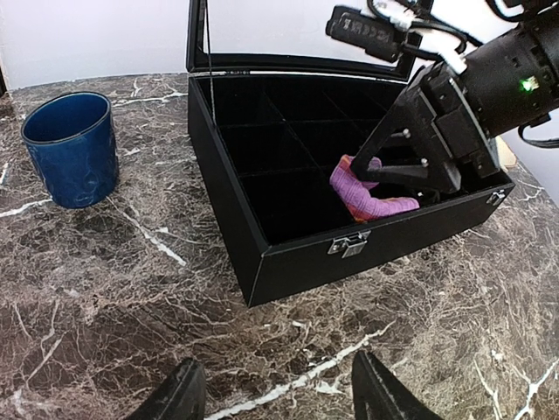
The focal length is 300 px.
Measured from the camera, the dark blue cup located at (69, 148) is 19.9 centimetres away.
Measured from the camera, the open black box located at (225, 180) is 21.6 centimetres away.
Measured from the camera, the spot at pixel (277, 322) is 22.0 centimetres away.
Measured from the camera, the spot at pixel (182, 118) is 37.9 centimetres away.
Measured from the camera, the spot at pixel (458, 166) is 15.5 centimetres away.
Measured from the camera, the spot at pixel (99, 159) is 23.3 centimetres away.
